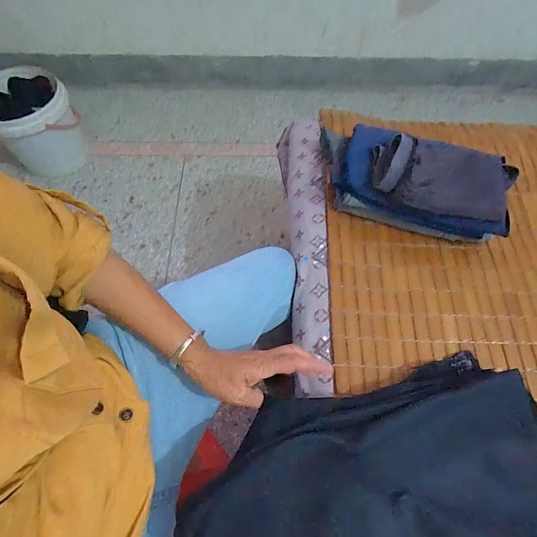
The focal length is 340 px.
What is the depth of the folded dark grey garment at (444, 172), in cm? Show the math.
Endpoints: (372, 154), (512, 185)
Physical size ~ 22.8 cm
Apparent size = sqrt((512 - 372)**2 + (185 - 154)**2) = 143 px
Depth = focal length * physical size / apparent size = 340 * 22.8 / 143 = 54.2 cm
